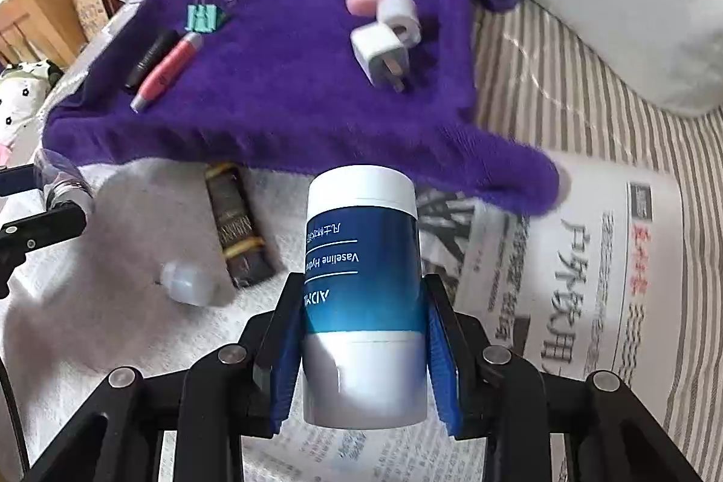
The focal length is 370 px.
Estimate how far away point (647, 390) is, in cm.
11.3
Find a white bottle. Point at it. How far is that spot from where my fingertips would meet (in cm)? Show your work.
Where the fingertips would meet: at (367, 292), depth ≈ 12.9 cm
White bottle: at (364, 314), depth ≈ 9.5 cm
Forward = object depth - fingertip depth = 9.5 - 12.9 = -3.4 cm
Right of the fingertips ≈ -0.1 cm
Down from the fingertips ≈ -0.3 cm
Distance = √(forward² + right² + down²) = √((-3.4)² + (-0.1)² + (-0.3)²) = 3.4 cm
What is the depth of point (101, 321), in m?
0.176
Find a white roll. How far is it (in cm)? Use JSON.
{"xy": [395, 8], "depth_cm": 22.4}
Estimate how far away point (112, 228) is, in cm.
21.4
